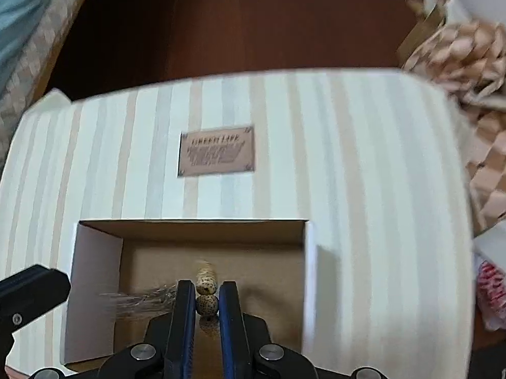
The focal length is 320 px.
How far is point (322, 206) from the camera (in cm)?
25.4
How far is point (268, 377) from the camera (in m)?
0.071
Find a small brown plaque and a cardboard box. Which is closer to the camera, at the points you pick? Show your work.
Small brown plaque: at (215, 150), depth ~ 29.8 cm
Cardboard box: at (269, 258), depth ~ 25.2 cm
Comparison: 25.2 < 29.8
Closer: cardboard box
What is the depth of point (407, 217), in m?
0.228
